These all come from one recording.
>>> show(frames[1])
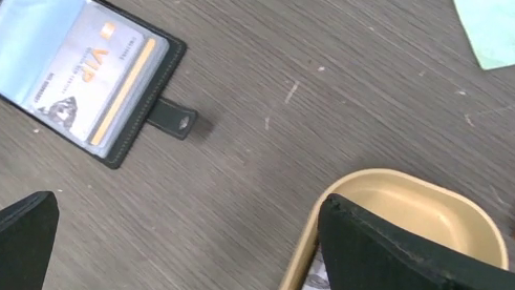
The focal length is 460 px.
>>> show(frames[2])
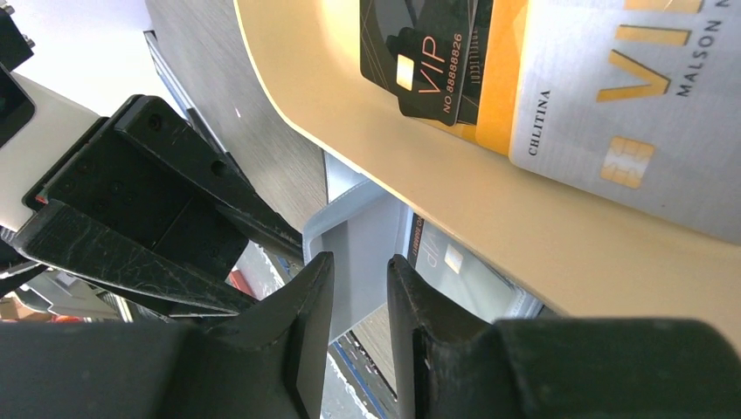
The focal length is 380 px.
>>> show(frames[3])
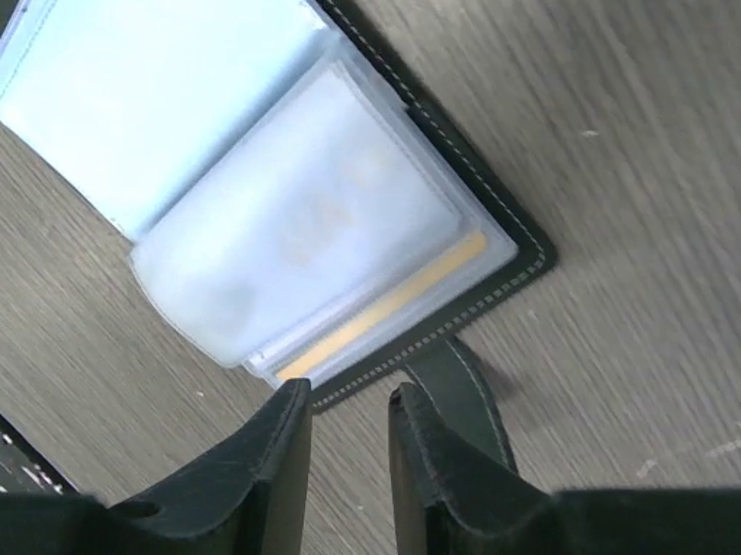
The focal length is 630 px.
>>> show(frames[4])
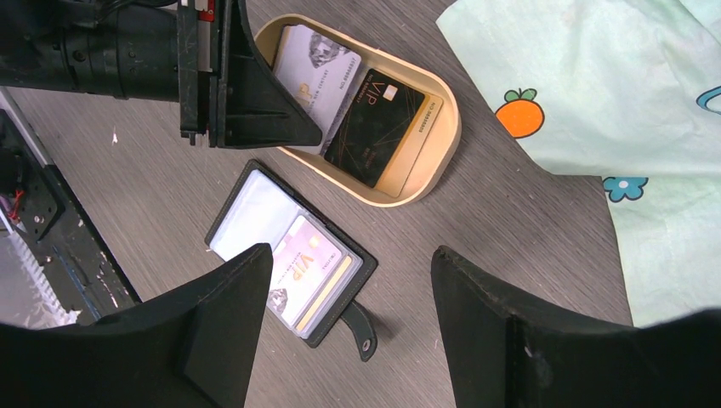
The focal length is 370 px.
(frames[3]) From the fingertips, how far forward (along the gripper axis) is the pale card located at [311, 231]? ~4.7cm
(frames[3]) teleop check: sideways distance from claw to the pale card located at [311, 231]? left: 1.0cm
